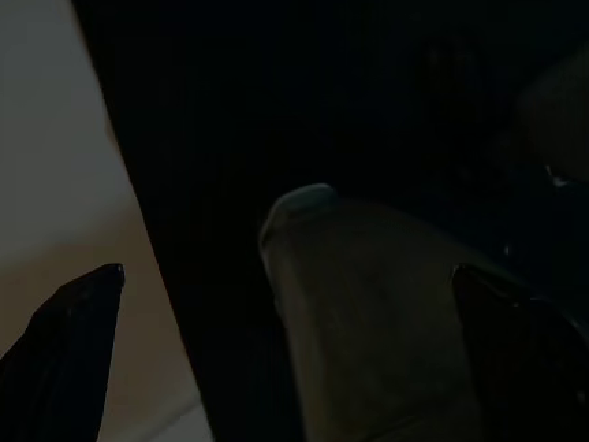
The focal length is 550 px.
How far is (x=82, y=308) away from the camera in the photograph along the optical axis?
0.086m

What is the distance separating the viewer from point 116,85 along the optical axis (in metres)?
0.553

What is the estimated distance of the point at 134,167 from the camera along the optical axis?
576 millimetres

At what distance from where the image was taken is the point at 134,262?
0.601 m

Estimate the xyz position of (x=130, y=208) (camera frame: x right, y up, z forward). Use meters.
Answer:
(-0.181, 0.013, 0.593)

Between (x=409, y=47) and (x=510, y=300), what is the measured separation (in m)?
0.537

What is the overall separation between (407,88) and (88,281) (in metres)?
0.547

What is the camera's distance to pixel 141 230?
0.595 meters

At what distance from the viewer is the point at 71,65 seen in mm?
547

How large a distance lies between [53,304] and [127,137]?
0.512 meters

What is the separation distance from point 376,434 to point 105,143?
0.518 meters

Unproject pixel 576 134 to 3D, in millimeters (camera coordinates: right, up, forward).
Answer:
(171, 52, 351)

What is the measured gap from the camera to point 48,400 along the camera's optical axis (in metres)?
0.071

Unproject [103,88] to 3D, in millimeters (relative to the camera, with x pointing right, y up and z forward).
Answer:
(-198, 136, 553)

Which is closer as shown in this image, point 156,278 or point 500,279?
point 500,279

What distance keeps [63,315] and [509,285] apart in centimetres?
7.5

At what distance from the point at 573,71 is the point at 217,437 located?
0.556 metres

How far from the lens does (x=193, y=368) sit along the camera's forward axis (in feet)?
2.110

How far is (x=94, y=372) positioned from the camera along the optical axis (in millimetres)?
89
